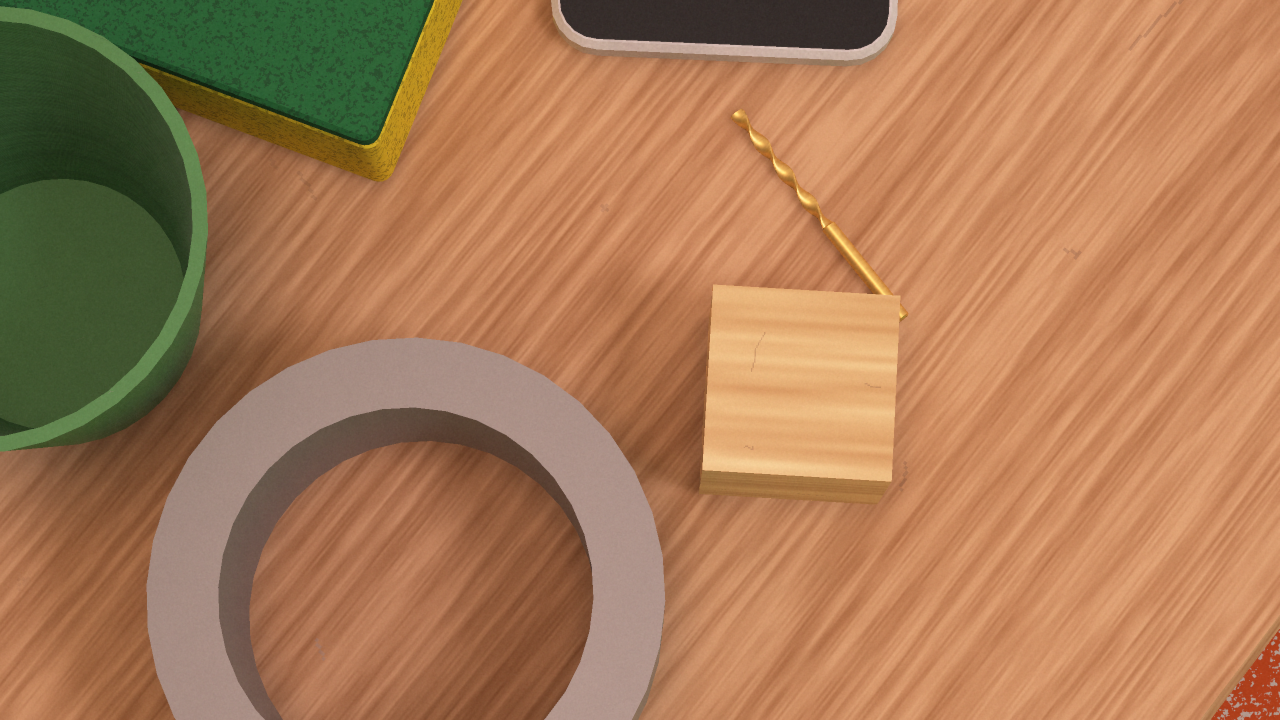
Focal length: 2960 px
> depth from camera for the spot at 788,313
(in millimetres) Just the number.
617
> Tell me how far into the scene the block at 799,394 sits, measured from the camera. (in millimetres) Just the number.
614
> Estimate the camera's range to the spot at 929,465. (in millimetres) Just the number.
651
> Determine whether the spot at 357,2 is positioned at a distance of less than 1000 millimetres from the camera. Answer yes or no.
yes
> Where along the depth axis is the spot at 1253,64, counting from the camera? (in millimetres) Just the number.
667
